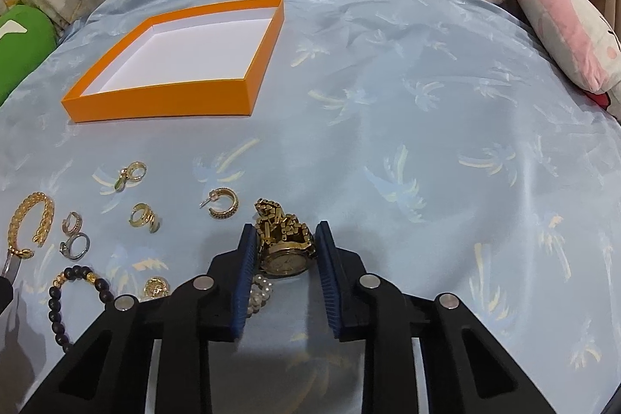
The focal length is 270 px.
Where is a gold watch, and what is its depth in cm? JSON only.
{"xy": [286, 246], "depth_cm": 10.9}
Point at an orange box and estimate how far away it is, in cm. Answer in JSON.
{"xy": [198, 60], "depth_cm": 25.7}
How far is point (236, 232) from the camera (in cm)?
13.4
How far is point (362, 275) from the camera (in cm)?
8.2
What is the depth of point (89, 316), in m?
0.099
